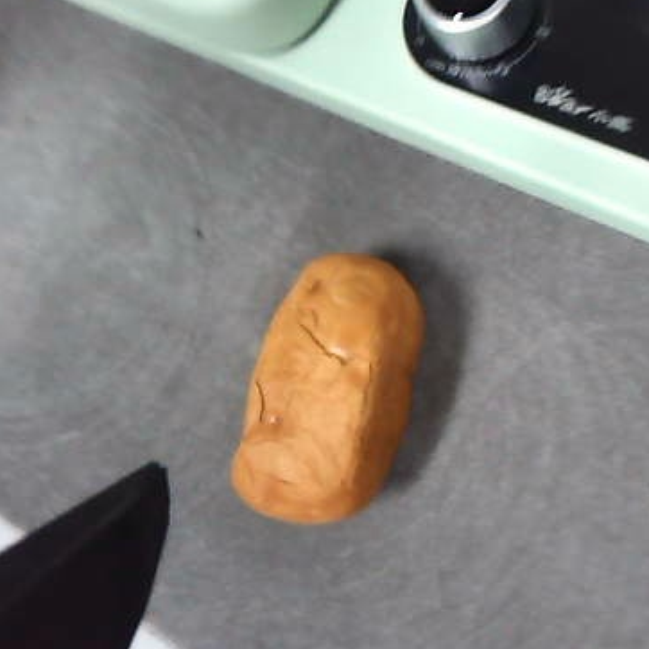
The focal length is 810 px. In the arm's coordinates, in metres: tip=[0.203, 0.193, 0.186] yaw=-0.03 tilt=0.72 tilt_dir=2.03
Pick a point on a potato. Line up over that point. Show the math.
Potato: at (332, 395)
Going straight down, the gripper lands at: (595, 496)
Error right in the image ≈ -0.073 m
Error up in the image ≈ 0.030 m
Image right, in the arm's axes = (cos(yaw), sin(yaw)) = (cos(-0.03), sin(-0.03)) = (1.000, -0.030)
Image up, in the arm's axes = (-sin(yaw), cos(yaw)) = (0.030, 1.000)
Move = error right * image right + error up * image up = -0.073 * (1.000, -0.030) + 0.030 * (0.030, 1.000) = (-0.072, 0.032) m
Target = tip + move = (0.203, 0.193) + (-0.072, 0.032) = (0.131, 0.225) m
Distance to move = sqrt((-0.072)^2 + 0.032^2) = 0.079 m
Lined up before the move (within 0.02 m)? 0.079 >= 0.02, so no
